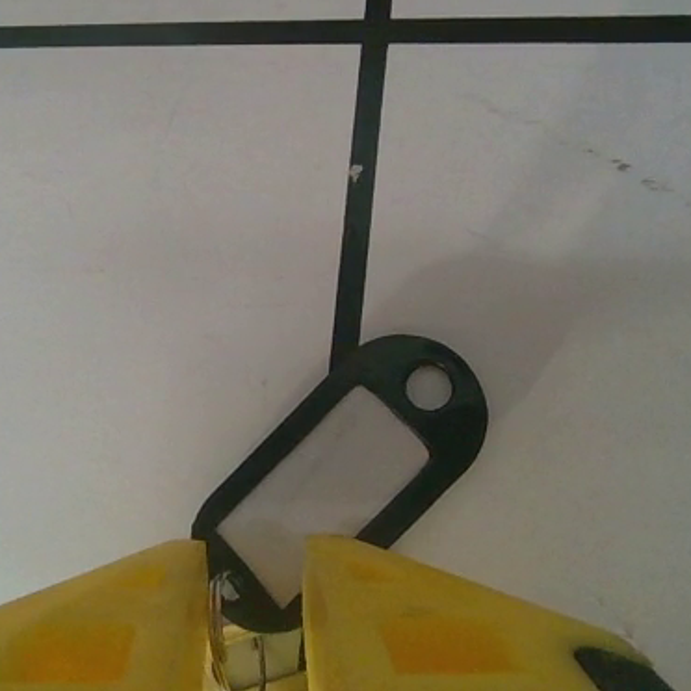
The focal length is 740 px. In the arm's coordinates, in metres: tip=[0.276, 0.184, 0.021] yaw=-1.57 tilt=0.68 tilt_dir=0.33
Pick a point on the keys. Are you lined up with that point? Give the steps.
Keys: at (344, 474)
Spot straight below the gripper: (273, 563)
Error right in the picture ≈ 0.011 m
Error up in the picture ≈ 0.012 m
Picture right, in the arm's axes = (cos(yaw), sin(yaw)) = (cos(-1.57), sin(-1.57)) = (0.001, -1.000)
Picture up, in the arm's axes = (-sin(yaw), cos(yaw)) = (1.000, 0.001)
Move = error right × picture right + error up × picture up = 0.011 × (0.001, -1.000) + 0.012 × (1.000, 0.001) = (0.012, -0.011) m
Target = tip + move = (0.276, 0.184) + (0.012, -0.011) = (0.288, 0.173) m
Distance to move = √(0.012² + (-0.011)²) = 0.016 m
Lined up (within 0.02 m)? 0.016 < 0.02, so yes
